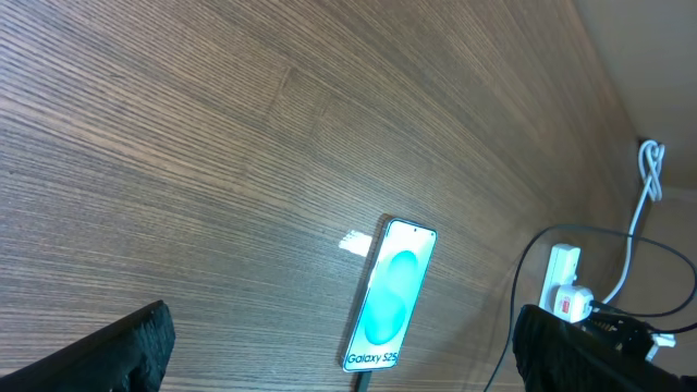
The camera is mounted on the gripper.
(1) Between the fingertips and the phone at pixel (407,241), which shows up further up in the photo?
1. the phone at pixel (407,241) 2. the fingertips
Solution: 1
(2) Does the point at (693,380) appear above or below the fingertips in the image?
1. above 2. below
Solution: 2
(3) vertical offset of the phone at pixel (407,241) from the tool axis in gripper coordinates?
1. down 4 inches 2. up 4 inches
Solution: 1
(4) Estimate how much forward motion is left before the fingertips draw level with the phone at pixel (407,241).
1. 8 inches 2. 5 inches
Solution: 1
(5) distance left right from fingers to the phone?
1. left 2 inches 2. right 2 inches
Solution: 2
